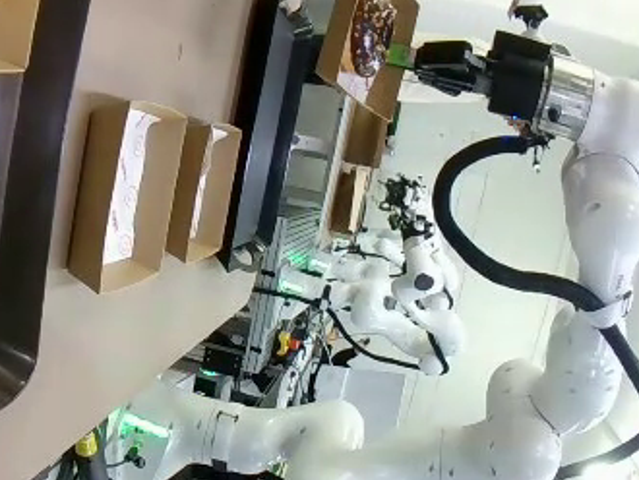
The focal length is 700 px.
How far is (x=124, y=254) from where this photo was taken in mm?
603

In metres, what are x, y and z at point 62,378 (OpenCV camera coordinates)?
(-0.208, 0.109, 0.534)

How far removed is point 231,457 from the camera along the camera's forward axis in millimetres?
1085

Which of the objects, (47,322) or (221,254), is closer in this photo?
(47,322)

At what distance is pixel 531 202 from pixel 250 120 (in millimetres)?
4084

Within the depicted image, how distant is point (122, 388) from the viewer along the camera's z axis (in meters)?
0.681

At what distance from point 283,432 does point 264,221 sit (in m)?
0.349

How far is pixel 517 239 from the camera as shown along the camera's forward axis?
476.5 cm

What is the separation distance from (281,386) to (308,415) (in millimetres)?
1824

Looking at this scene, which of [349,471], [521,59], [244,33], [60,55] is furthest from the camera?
[349,471]

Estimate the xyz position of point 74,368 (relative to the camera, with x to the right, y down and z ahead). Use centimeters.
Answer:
(-20.4, 10.4, 55.3)

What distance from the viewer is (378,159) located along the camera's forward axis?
2628mm

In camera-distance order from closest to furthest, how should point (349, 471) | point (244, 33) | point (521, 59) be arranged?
point (521, 59) < point (244, 33) < point (349, 471)

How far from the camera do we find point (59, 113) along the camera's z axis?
0.398m

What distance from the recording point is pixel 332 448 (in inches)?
41.17

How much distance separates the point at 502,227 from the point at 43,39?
4.624 metres

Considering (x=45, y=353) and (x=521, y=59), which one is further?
(x=521, y=59)

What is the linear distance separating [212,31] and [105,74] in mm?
261

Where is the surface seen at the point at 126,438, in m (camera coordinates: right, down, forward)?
(-0.307, 0.313, 1.056)

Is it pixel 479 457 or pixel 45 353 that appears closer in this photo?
pixel 45 353

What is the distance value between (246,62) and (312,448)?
57.9 centimetres

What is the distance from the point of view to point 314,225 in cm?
282.2

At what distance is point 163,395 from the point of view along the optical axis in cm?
111.9
